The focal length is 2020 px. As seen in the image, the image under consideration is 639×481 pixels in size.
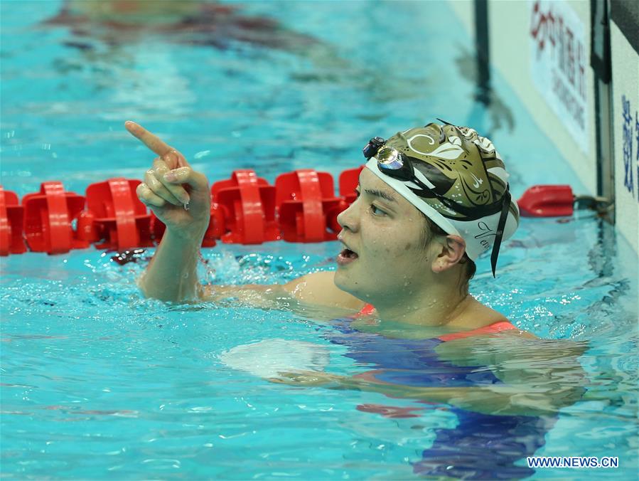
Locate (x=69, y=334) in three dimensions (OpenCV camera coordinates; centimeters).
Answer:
(-77, 29, 623)

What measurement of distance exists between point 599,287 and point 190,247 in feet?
7.00

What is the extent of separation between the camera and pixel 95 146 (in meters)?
11.1

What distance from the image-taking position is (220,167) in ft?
34.9

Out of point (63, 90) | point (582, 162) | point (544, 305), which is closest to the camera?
point (544, 305)

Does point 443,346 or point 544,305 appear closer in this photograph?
point 443,346

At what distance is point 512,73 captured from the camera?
43.7 feet

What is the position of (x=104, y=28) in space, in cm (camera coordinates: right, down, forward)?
(-164, -162, 1542)

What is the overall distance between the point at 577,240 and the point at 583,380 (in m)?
3.41

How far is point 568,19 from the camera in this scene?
10.2 meters

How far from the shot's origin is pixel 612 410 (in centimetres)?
512

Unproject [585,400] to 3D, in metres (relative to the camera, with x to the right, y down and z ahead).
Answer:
(0.68, 0.41, 5.20)

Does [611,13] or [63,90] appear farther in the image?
[63,90]

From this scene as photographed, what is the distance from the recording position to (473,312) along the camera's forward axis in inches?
229

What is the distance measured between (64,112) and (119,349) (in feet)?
20.9

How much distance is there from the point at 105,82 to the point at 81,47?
1.42 meters

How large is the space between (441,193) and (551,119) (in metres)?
6.12

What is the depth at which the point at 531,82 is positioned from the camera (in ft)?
40.4

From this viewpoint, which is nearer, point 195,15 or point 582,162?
point 582,162

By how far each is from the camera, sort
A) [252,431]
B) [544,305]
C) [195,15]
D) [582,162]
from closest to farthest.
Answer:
[252,431]
[544,305]
[582,162]
[195,15]

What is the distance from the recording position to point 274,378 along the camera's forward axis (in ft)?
17.8

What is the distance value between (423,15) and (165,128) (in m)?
5.70

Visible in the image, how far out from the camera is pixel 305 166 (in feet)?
35.3
